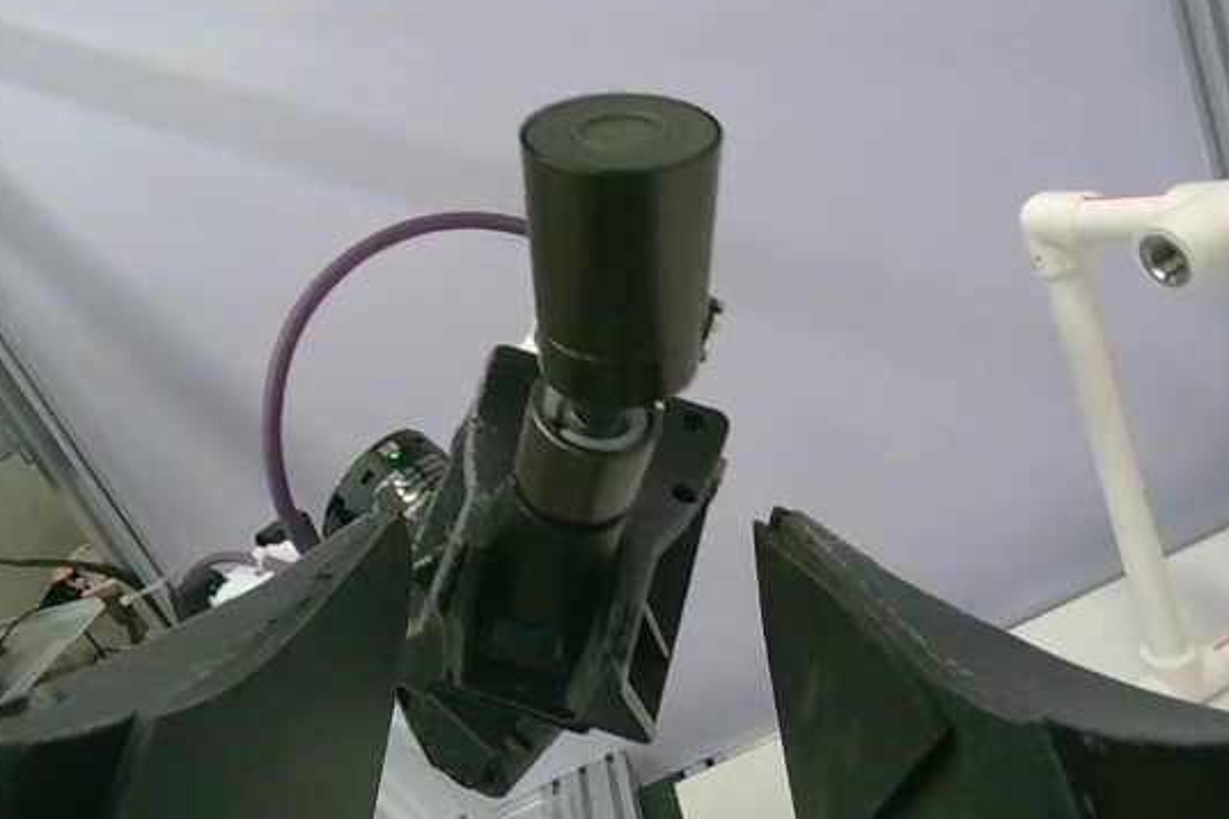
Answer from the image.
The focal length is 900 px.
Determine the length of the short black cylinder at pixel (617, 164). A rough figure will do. 0.05 metres end to end.
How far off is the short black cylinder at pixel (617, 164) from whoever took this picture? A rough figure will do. Close to 0.12 metres.
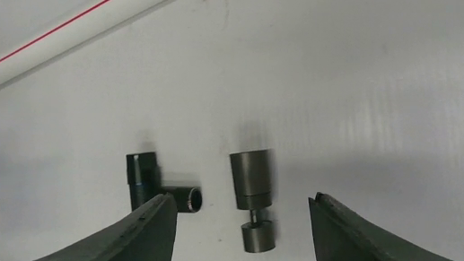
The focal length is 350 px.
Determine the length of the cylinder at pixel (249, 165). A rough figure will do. 0.04 metres end to end.
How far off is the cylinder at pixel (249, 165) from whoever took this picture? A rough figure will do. Close to 0.23 metres.
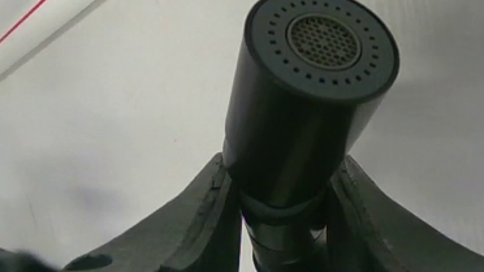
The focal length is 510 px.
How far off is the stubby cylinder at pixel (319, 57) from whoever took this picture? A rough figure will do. Close to 0.09 metres.
